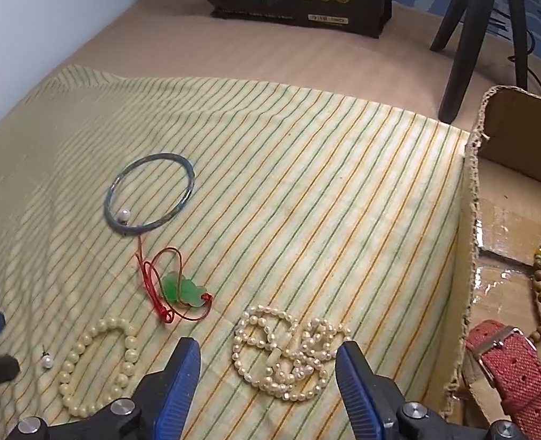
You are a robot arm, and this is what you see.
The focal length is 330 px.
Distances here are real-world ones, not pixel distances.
The estimated distance from the spot at pixel (37, 92) to the spot at pixel (478, 267) is 0.532 meters.
Seen from the camera, the spot at pixel (37, 92) lies at a depth of 0.356 meters.
The spot at pixel (468, 280) appears at a camera distance of 0.098 meters.
Between the spot at pixel (389, 121) and the spot at pixel (478, 267), the one more in the foreground is the spot at pixel (478, 267).
The spot at pixel (346, 214) and the spot at pixel (390, 127) differ in depth, and the closer of them is the spot at pixel (346, 214).
From the look of it, the spot at pixel (69, 271) is 0.195 meters from the camera.
